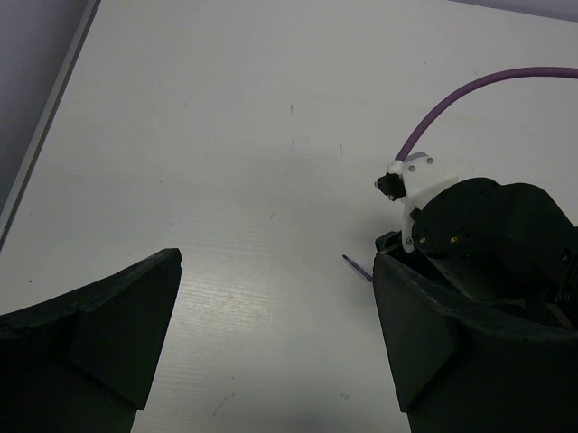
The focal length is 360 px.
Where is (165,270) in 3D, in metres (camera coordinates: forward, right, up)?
(0.134, -0.047, -0.019)

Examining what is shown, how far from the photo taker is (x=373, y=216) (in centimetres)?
43.9

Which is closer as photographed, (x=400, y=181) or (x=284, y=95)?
(x=400, y=181)

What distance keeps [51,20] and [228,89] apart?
265mm

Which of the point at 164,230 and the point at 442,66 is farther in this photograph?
the point at 442,66

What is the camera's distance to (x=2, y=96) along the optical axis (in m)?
0.42

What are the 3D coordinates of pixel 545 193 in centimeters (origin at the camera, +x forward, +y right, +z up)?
(17.8, 13.0, 1.3)

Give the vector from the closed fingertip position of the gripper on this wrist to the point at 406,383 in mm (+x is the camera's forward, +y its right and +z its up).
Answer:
(-43, 42, -33)

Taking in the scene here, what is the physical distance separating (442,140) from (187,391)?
1.452 feet

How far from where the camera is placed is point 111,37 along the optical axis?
0.49 meters

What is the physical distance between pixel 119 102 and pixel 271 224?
0.26 metres

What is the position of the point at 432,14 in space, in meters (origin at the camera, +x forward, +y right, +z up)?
(0.565, 0.230, 0.331)

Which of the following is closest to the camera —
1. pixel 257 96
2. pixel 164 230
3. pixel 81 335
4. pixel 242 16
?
pixel 81 335

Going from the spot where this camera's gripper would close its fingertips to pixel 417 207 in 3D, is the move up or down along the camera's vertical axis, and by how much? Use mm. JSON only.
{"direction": "up", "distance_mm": 26}

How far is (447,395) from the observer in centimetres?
7.9

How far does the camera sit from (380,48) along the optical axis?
0.53 meters

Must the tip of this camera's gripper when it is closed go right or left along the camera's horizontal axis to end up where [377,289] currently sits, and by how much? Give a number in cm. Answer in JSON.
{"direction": "right", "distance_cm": 4.1}

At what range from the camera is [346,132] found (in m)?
0.48

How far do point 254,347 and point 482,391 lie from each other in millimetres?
334

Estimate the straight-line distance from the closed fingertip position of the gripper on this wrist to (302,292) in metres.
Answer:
0.26

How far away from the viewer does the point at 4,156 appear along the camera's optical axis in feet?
1.41

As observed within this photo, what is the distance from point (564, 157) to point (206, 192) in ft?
1.64

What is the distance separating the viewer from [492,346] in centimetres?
6.2

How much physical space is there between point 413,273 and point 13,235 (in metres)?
0.44

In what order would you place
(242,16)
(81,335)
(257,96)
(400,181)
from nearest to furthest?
(81,335), (400,181), (257,96), (242,16)

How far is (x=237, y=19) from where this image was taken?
0.52 meters

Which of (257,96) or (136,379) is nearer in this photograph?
(136,379)
